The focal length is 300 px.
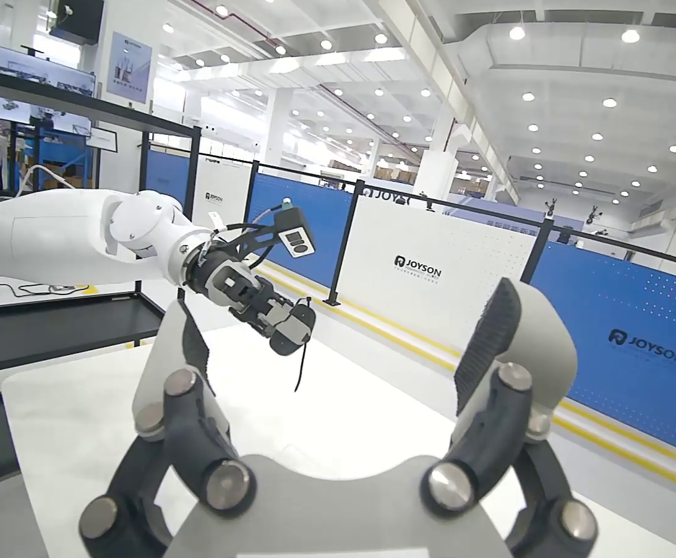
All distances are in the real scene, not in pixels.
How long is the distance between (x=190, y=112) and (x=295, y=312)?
6.47 m

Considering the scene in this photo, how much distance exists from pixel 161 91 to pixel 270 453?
648.9 centimetres

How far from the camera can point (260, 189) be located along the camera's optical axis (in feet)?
8.96

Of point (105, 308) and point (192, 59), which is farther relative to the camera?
point (192, 59)

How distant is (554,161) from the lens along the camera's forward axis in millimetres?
5753

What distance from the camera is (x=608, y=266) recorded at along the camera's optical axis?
5.032 ft

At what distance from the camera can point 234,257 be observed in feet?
1.24

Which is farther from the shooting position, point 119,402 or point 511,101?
point 511,101

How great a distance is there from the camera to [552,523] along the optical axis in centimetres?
6.2

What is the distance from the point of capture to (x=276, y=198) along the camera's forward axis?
268.4cm

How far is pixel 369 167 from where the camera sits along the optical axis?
6.03 m

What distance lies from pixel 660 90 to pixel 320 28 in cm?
446.1

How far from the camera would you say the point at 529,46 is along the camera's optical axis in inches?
134.64

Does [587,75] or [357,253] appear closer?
[357,253]

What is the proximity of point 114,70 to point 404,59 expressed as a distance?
3442 millimetres

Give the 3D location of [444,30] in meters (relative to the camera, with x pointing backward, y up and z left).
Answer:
(-3.632, 3.259, -1.380)

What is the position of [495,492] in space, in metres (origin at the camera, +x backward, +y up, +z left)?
(-0.478, -0.353, -0.256)

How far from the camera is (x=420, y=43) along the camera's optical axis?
362.5cm

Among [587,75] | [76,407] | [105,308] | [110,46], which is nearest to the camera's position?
[76,407]

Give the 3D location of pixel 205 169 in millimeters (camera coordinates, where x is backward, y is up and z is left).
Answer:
(-3006, 1068, 1346)

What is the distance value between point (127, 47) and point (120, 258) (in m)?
3.21

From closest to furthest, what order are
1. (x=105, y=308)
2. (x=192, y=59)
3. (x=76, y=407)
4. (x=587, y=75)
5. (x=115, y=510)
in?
(x=115, y=510) < (x=76, y=407) < (x=105, y=308) < (x=587, y=75) < (x=192, y=59)

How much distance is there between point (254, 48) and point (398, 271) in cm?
494.3
